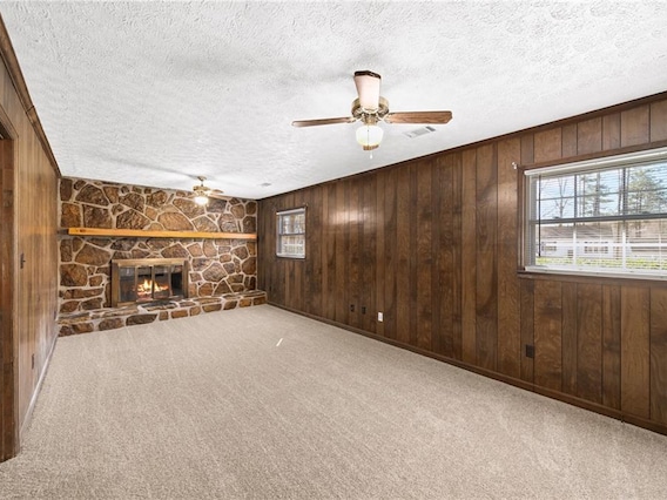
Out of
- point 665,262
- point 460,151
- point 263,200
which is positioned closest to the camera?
point 665,262

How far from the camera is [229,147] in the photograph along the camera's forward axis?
337 centimetres

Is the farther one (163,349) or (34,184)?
(163,349)

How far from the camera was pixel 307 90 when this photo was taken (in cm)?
212

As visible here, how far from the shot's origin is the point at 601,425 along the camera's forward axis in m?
2.23

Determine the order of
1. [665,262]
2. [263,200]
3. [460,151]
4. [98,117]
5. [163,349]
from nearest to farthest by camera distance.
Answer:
[665,262], [98,117], [460,151], [163,349], [263,200]

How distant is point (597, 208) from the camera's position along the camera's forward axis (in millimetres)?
2458

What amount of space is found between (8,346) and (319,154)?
298 cm

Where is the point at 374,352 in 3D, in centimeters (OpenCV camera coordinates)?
(51, 128, 381)

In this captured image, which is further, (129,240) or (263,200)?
(263,200)

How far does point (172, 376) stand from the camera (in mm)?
3122

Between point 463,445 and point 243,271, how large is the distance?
18.9 feet

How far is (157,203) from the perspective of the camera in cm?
576

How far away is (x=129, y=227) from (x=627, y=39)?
6419 millimetres

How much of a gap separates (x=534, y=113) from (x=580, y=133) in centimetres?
44

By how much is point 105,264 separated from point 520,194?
615cm

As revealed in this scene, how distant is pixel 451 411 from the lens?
8.01 feet

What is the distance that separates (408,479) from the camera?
5.68 ft

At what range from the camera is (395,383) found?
2.96 m

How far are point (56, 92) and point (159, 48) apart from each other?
1.11 m

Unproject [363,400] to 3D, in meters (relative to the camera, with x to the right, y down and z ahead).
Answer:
(0.26, 1.29, 2.62)

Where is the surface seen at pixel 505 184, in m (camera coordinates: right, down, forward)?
(1.68, -0.64, 2.95)
